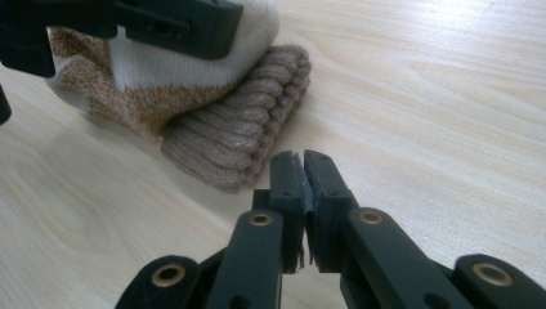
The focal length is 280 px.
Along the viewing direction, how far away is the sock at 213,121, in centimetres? About 16.3 cm.
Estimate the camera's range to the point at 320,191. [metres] About 0.079 m.
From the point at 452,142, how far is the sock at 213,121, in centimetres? About 13.0 cm.
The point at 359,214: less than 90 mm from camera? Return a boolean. True
